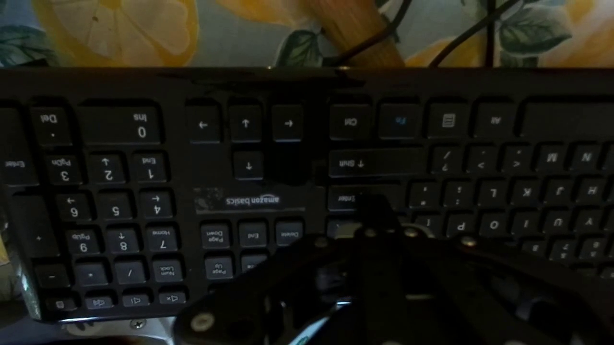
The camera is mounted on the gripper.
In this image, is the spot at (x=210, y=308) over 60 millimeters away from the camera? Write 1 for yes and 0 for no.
1

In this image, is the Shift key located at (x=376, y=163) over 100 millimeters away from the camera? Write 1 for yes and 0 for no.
1

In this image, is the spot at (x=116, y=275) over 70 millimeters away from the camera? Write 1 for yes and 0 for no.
1

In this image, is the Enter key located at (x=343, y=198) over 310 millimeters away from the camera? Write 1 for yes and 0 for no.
0

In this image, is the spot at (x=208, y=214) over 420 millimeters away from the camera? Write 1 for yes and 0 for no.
0

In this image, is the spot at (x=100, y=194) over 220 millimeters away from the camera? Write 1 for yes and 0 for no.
0

